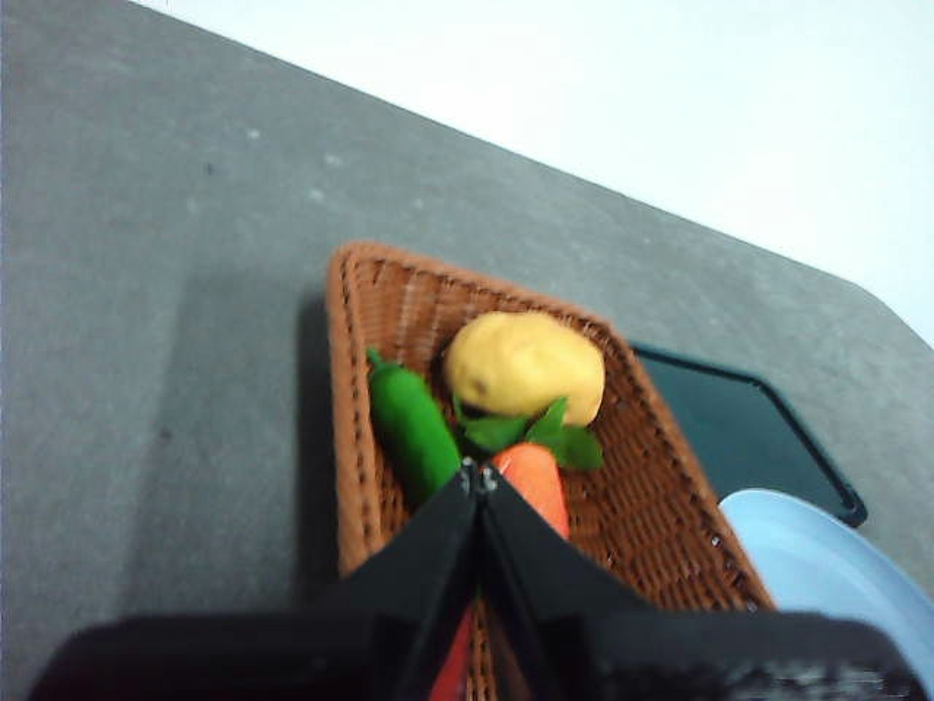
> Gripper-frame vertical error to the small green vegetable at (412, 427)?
It's 0.067 m down.
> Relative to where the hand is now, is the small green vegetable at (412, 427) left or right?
That's left.
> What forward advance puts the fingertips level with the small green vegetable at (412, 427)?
0.157 m more.
